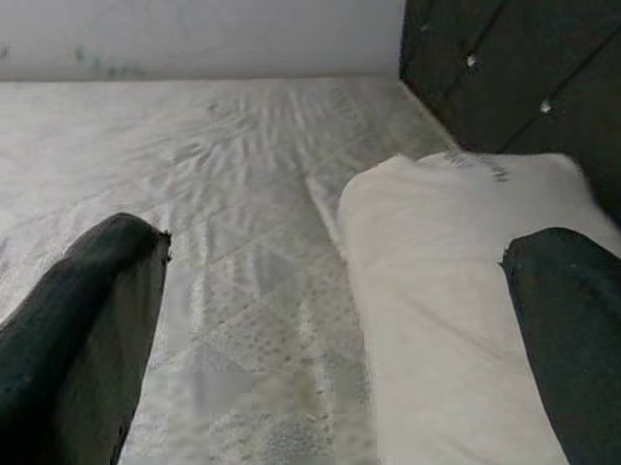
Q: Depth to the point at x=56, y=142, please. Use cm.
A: Depth: 105.9 centimeters.
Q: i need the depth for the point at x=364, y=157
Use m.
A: Roughly 1.043 meters.
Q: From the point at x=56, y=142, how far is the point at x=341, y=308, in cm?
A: It's about 71.3 centimeters.
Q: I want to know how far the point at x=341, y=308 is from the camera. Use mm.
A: Its depth is about 706 millimeters.
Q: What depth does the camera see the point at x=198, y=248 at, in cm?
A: Its depth is about 78.9 centimeters.
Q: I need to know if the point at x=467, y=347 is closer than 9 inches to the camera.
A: nope
